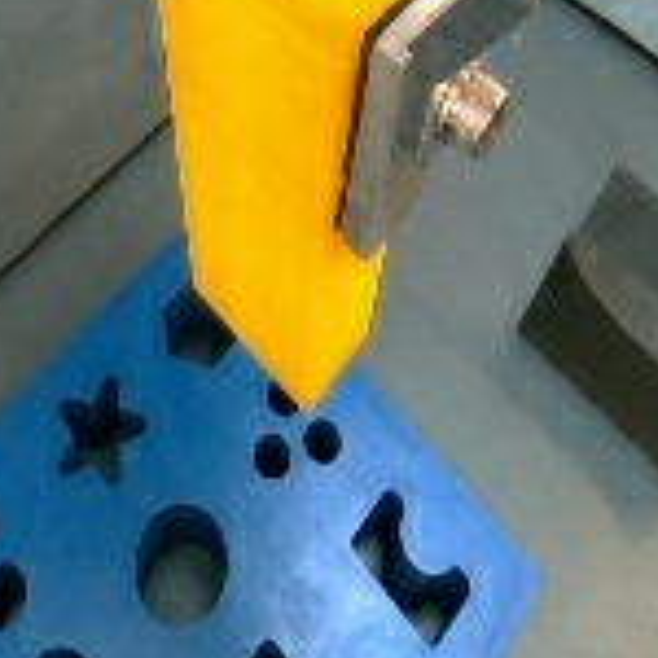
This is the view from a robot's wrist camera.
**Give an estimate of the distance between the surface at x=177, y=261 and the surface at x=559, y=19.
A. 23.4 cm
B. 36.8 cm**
B.

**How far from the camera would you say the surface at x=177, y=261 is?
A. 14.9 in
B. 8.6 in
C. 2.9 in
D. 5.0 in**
A.

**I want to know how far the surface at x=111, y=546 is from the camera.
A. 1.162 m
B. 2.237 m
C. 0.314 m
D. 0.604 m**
C.

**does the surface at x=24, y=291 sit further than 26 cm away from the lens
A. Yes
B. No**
A.

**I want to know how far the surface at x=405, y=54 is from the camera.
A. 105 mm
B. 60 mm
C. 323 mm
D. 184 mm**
A.

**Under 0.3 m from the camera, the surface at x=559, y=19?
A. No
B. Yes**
A.

